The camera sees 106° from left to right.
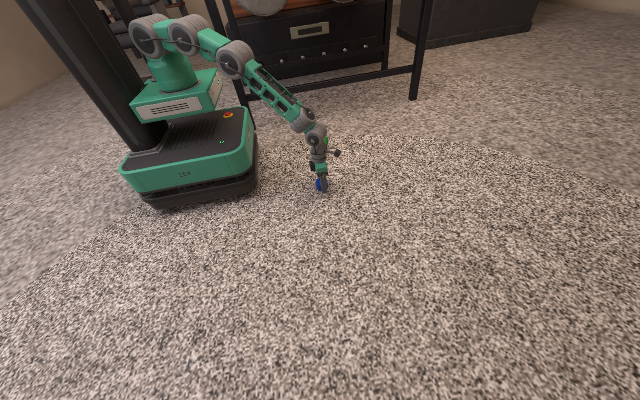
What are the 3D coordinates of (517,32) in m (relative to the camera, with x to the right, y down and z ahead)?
(1.945, -1.650, 2.403)

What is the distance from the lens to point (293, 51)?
2.08 metres

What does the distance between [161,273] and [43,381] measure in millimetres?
380

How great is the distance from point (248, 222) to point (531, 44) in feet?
9.39

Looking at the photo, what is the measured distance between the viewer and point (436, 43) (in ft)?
7.71

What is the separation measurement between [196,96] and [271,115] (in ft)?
2.82

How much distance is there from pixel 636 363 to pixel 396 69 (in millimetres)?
1544

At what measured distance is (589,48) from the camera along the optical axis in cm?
195.4

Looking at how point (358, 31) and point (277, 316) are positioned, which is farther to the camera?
point (358, 31)

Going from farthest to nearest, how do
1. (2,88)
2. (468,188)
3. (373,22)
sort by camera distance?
(2,88), (373,22), (468,188)

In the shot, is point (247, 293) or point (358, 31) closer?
point (247, 293)

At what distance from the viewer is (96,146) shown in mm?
1706

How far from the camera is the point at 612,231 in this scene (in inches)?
32.48

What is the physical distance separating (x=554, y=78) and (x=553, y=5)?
248.9 centimetres

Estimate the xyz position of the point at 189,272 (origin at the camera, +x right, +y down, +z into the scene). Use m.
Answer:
(-0.480, 0.267, 0.897)

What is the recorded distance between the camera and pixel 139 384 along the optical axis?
665 millimetres

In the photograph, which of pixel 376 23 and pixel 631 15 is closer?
pixel 376 23

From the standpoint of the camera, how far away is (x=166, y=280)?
2.902 feet

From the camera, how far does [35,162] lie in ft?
5.38

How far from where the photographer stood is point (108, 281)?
2.983ft

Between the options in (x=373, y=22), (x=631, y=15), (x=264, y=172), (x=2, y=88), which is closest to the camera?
(x=264, y=172)

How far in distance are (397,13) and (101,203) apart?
4.47m

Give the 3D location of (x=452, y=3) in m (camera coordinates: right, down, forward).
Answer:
(1.169, -1.734, 2.153)
